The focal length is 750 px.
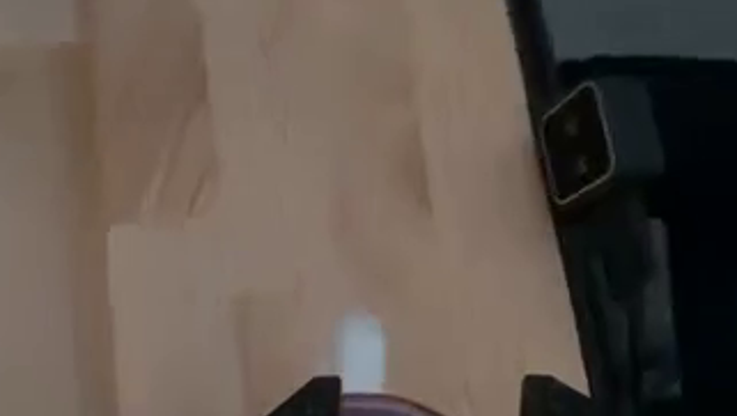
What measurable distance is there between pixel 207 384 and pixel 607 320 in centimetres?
17.6

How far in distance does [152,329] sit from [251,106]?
0.10 m

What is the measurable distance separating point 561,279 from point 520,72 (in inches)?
4.13

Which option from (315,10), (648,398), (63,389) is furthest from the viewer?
(315,10)

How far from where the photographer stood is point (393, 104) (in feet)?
1.14

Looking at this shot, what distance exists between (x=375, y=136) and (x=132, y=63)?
10.8cm

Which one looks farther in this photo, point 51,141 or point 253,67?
point 253,67

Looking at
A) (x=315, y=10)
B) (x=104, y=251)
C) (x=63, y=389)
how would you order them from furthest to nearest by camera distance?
1. (x=315, y=10)
2. (x=104, y=251)
3. (x=63, y=389)

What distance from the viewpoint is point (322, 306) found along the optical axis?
11.97 inches

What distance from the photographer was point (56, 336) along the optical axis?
0.896 feet

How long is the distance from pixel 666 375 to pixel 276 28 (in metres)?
0.23

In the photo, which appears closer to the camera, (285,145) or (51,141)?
(51,141)

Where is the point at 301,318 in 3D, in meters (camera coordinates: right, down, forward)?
(-0.027, 0.045, 0.300)

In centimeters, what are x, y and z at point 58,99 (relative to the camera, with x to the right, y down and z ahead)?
(-12.6, -4.3, 30.7)

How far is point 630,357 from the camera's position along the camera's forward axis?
325 mm

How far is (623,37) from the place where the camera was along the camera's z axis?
1.293 feet

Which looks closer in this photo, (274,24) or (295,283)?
(295,283)

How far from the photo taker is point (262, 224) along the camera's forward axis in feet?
1.02

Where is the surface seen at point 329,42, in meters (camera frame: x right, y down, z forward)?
(-0.018, -0.075, 0.350)

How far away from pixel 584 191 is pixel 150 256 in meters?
0.18

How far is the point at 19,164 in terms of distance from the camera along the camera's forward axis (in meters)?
0.29

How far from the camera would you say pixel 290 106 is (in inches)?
13.10

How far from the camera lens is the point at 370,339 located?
0.30 m
